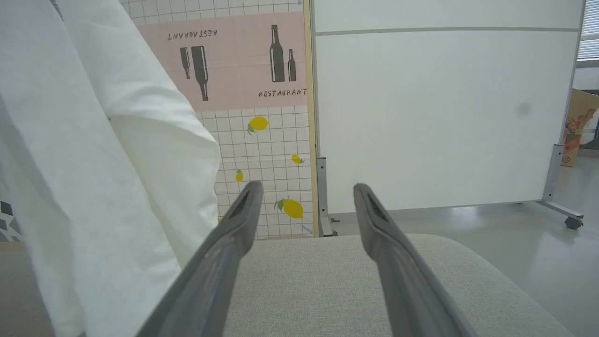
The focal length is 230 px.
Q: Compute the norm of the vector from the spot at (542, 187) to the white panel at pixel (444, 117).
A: Roughly 63.5 centimeters.
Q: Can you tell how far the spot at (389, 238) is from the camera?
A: I'd say 7.5 centimeters.
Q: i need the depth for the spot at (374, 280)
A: Estimated at 34.2 centimeters.
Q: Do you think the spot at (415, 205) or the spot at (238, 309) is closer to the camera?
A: Pretty sure it's the spot at (238, 309).
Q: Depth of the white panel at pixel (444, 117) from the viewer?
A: About 99.4 centimeters from the camera.
